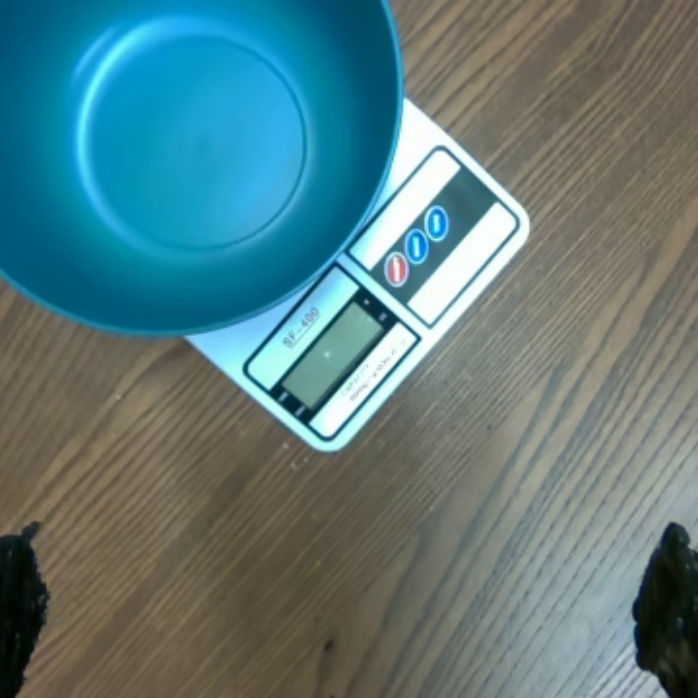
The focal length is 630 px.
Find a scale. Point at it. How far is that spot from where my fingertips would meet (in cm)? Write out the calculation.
Where the fingertips would meet: at (345, 573), depth ~ 9.5 cm
Scale: at (388, 309), depth ~ 29.8 cm
Forward = object depth - fingertip depth = 29.8 - 9.5 = 20.3 cm
Right of the fingertips ~ 1.9 cm
Down from the fingertips ~ -5.3 cm
Distance = sqrt(forward**2 + right**2 + down**2) = sqrt(20.3**2 + 1.9**2 + (-5.3)**2) = 21.1 cm
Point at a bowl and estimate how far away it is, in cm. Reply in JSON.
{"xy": [158, 144], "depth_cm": 27.6}
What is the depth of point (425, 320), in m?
0.300
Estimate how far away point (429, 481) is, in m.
0.317
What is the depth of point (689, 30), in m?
0.312
